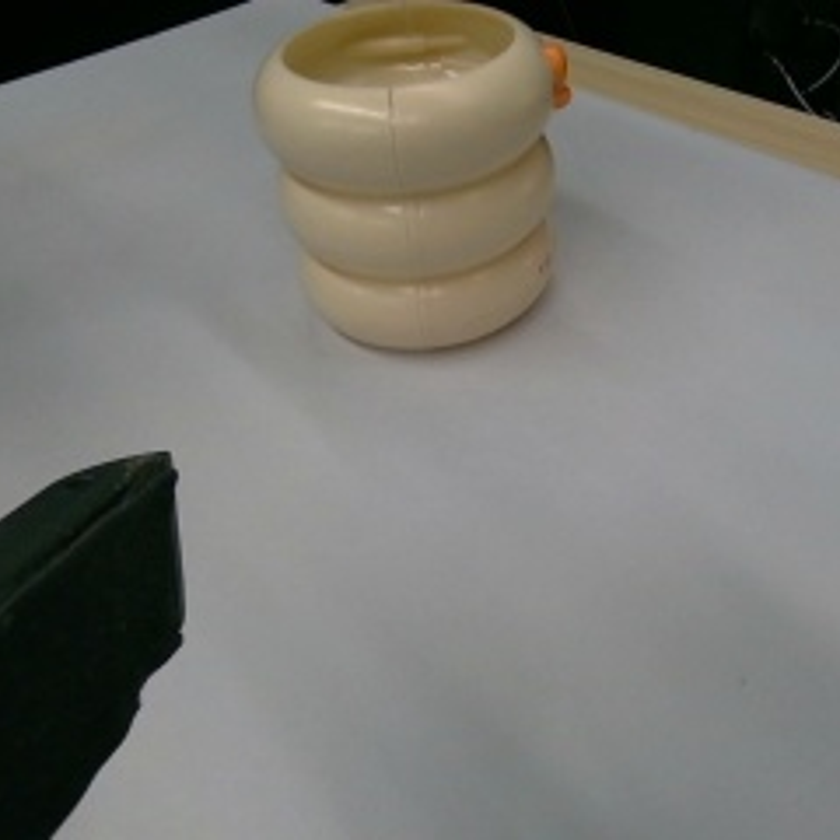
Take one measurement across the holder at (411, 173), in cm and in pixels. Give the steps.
Physical size ≈ 9.0 cm
Edge pixels: (285, 175), (551, 175)
Size in pixels = 551 - 285 = 266 px
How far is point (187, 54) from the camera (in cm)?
53.9
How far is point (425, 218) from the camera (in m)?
0.247
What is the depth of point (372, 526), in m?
0.237
